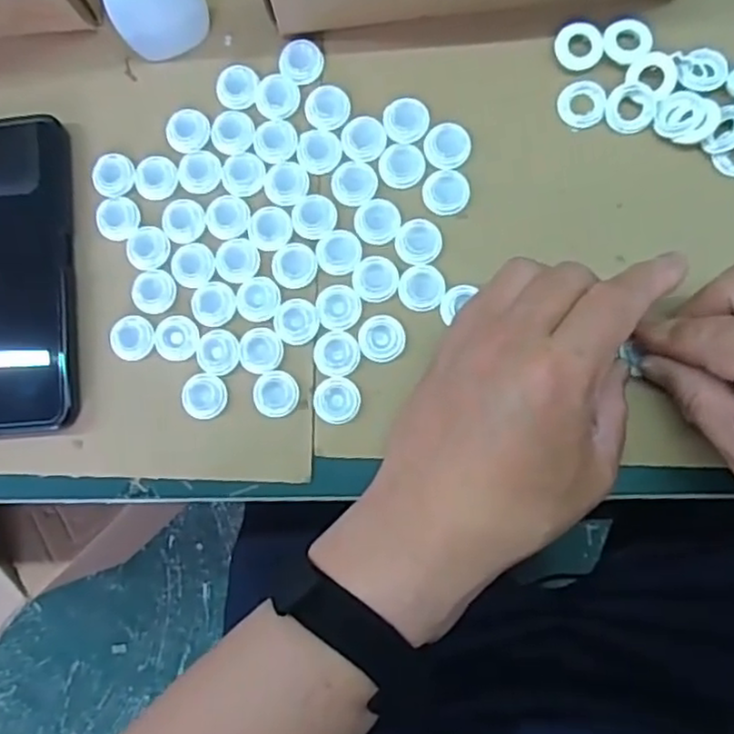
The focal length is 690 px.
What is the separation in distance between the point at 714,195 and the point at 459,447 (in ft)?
0.609

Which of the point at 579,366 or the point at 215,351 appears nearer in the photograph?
the point at 579,366

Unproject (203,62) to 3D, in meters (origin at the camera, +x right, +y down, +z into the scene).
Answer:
(-0.086, -0.160, 0.370)

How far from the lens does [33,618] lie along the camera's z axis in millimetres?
1054

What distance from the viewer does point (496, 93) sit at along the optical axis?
0.358 metres

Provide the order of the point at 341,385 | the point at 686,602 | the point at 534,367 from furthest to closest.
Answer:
the point at 686,602 → the point at 341,385 → the point at 534,367

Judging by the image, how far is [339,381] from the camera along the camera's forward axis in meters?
0.344

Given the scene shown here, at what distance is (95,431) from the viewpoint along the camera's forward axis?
35.1cm

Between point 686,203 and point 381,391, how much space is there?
17.4 cm

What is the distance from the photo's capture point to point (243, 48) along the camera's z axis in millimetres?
370

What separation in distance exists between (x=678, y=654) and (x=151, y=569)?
2.704 ft

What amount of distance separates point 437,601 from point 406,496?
45 mm

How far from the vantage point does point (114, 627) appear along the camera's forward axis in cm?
104.7

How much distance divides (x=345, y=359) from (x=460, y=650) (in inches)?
9.02

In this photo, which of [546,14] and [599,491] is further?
[546,14]

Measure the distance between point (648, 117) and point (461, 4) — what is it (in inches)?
4.19

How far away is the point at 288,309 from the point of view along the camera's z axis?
1.144 ft

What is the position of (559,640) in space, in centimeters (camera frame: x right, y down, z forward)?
(12.9, 18.4, 46.2)

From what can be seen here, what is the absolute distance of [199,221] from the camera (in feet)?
1.170

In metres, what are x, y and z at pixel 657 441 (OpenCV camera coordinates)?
(0.139, 0.036, 0.336)

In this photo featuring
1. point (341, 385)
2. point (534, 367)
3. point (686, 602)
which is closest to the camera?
point (534, 367)

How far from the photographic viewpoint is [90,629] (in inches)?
41.28
